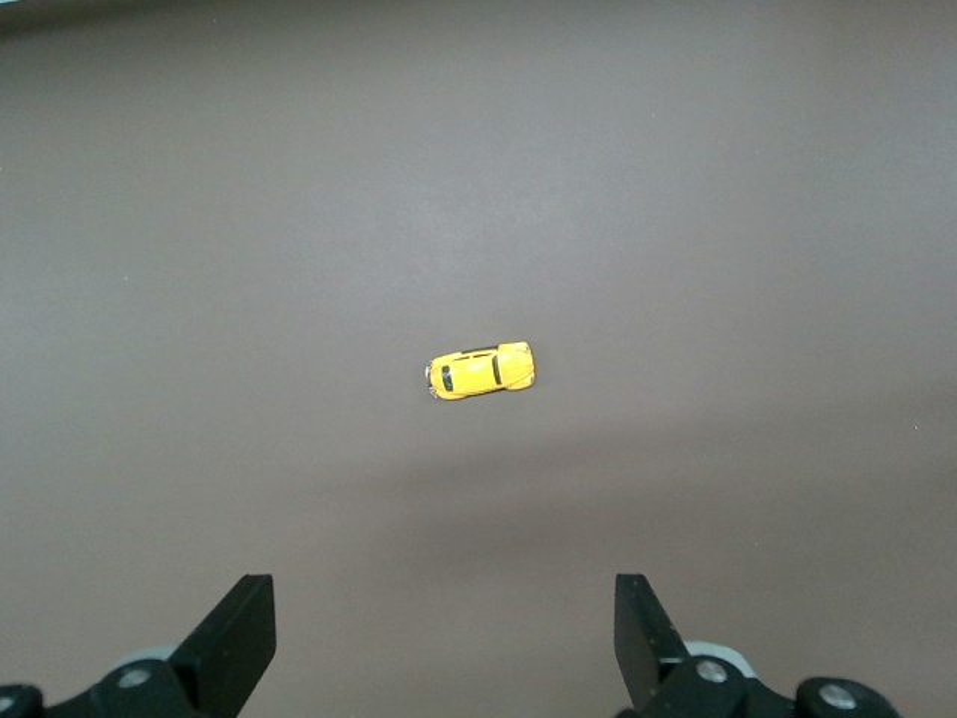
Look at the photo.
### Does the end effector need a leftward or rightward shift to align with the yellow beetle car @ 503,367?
right

